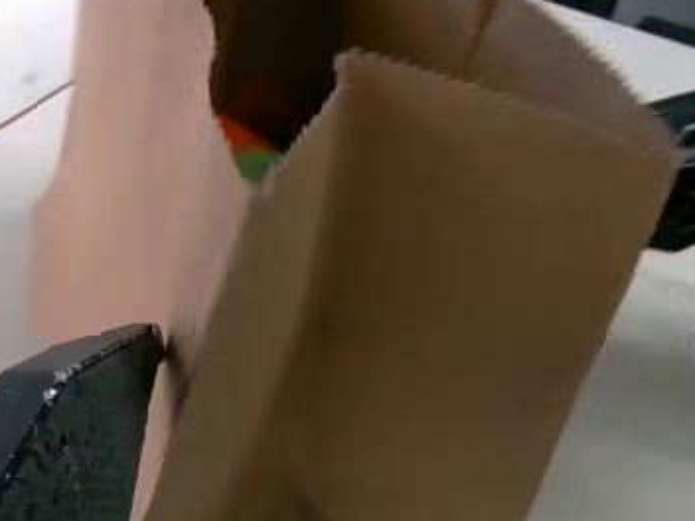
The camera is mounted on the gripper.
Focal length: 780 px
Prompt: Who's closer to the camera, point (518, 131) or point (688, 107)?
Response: The closer one is point (518, 131).

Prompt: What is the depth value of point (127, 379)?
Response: Close to 8.7 centimeters.

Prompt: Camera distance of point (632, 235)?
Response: It's roughly 11.0 centimeters from the lens.

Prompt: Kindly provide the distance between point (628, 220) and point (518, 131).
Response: Around 2.2 centimeters, point to point.

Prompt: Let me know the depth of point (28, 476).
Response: I'd say 6.4 centimeters.

